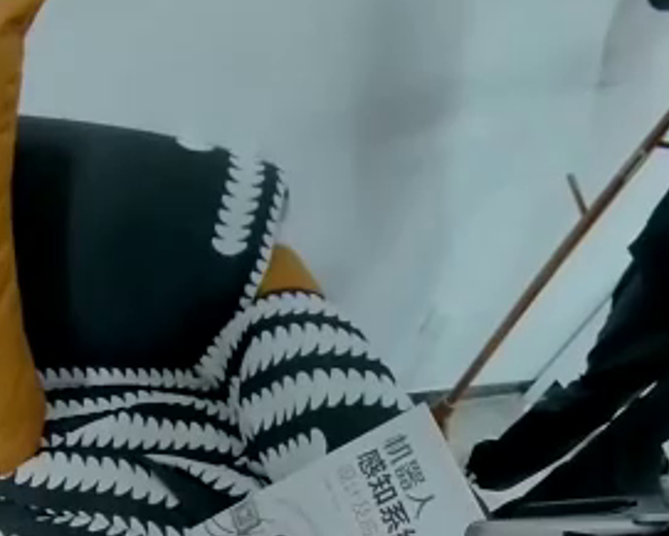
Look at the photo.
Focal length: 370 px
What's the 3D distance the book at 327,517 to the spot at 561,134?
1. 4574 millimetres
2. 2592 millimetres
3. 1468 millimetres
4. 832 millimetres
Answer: 4. 832 millimetres
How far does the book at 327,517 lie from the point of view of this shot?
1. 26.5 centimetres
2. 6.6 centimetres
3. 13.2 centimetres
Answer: 1. 26.5 centimetres
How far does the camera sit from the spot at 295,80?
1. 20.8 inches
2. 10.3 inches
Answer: 1. 20.8 inches
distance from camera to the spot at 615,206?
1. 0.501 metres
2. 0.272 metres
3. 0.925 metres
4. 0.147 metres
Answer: 3. 0.925 metres
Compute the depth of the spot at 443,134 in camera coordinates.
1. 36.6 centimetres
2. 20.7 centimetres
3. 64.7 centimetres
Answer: 3. 64.7 centimetres
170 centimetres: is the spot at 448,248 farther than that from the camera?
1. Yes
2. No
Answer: 2. No
